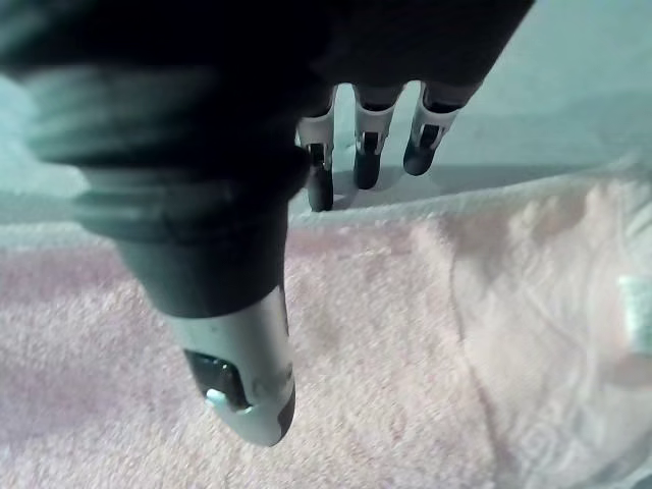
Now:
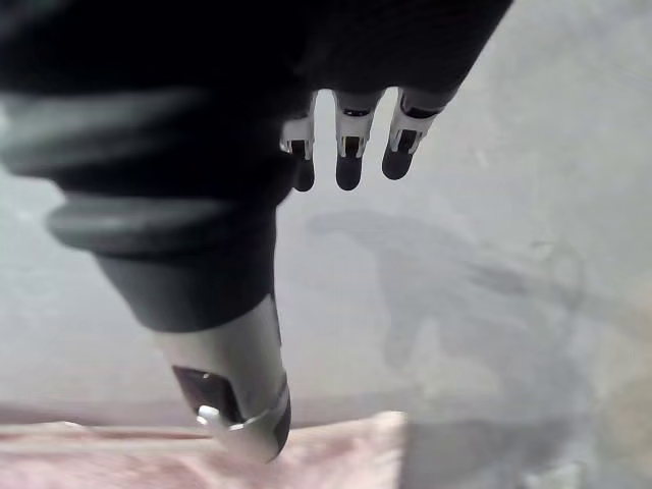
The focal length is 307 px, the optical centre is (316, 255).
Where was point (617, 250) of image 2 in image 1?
out of view
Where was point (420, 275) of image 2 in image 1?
[529, 43]
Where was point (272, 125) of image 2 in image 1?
on the gripper
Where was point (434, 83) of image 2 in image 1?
on the gripper
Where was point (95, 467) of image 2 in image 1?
hidden
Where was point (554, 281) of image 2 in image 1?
out of view
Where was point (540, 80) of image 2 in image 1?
out of view
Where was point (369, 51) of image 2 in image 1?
on the gripper
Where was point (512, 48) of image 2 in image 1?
out of view
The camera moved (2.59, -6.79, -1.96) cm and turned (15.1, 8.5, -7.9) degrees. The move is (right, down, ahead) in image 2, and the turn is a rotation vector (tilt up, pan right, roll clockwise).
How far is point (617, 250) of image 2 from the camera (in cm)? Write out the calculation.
Same point in image 1: out of view, so can't triangulate
Depth by eye: about 29.9 cm
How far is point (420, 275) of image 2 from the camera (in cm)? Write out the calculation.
Same point in image 1: (529, 43)
Lens distortion: small
Corrected for the turn = (529, 43) rotated by (-15.1, -8.5, 7.9) degrees = (465, 179)
Shift in y = 179 - 275 = -96 px
Pixels from centre = 179 - 255 = -76 px
Depth = (focal length * move down - pixels from centre * move ahead) / shift = (307 * (-6.79) - (-76) * (-1.96)) / (-96) = (-2084.53 - 148.96) / (-96) = -2233.49 / (-96) = 23.3 cm
